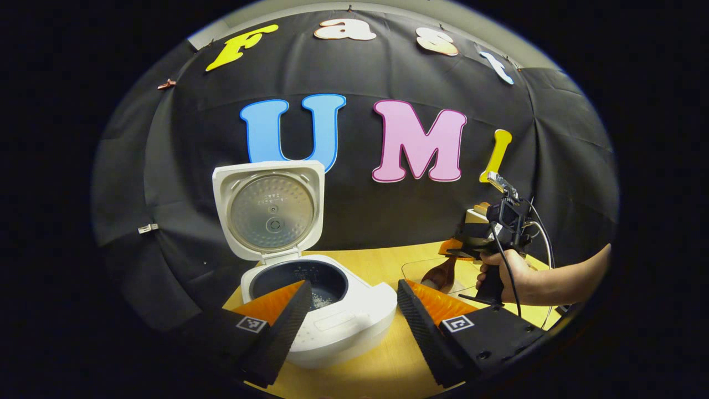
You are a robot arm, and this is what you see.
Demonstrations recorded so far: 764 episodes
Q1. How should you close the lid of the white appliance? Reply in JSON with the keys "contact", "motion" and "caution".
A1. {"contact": "the free upper edge of the raised lid", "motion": "swing it down gently about its hinge until it shuts", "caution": "keep fingers and tools clear of the rim"}

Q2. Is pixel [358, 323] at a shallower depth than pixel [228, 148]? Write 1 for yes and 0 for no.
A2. 1

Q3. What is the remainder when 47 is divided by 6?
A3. 5

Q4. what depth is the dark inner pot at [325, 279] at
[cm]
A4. Roughly 42.0 cm

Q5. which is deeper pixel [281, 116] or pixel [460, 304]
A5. Pixel [281, 116]

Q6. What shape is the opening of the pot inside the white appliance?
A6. Round

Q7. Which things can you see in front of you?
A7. I can see an open white rice cooker, a wooden table, a black cloth backdrop with colourful letters, a hand holding a black gripper device, a brown spoon-like utensil and my own gripper's jaws.

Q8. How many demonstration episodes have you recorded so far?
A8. I have recorded 764 episodes so far.

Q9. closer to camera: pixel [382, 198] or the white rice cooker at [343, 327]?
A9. The white rice cooker at [343, 327]

